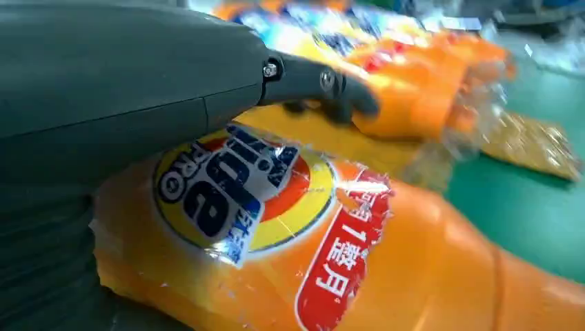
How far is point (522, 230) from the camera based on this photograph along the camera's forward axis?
0.640 feet

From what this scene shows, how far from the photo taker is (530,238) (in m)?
0.190

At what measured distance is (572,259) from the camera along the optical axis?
0.593ft

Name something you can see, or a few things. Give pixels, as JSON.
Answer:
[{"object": "bottle", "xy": [332, 256]}]

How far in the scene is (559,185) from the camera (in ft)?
0.769
